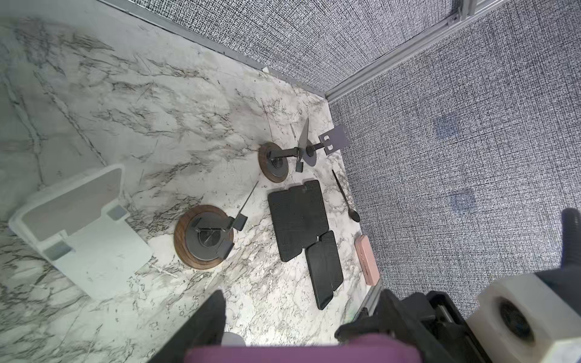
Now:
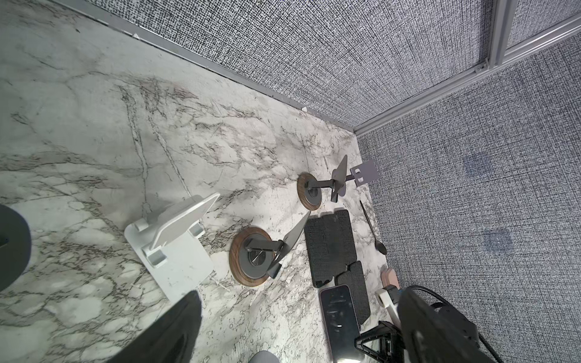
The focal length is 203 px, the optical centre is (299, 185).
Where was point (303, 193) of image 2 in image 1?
[265, 164]
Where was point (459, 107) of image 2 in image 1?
[431, 65]
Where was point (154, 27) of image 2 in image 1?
out of view
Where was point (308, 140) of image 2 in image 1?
[271, 105]
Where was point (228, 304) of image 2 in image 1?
[176, 291]
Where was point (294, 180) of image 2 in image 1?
[255, 150]
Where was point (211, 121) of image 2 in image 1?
[137, 81]
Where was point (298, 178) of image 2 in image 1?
[259, 148]
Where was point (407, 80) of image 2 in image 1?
[378, 35]
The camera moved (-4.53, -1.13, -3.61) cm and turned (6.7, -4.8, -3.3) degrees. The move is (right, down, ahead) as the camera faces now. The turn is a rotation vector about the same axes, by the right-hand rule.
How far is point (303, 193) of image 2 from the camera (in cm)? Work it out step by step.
In image 1: (265, 164)
Lens distortion: small
Corrected for the turn = (265, 164) rotated by (-6.7, 4.8, 3.3) degrees = (283, 187)
Shift in x = 283 − 303 = -20 px
Pixels from centre = 283 − 299 = -16 px
Depth = (focal length × move right − pixels from centre × move ahead) ÷ shift = (203 × (-4.53) − (-16) × (-3.61)) ÷ (-20) = (-919.59 − 57.76) ÷ (-20) = -977.35 ÷ (-20) = 48.9 cm
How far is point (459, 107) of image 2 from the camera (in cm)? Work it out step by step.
In image 1: (431, 65)
Lens distortion: small, but non-square pixels can throw off triangulation
Depth by eye ≈ 69.8 cm
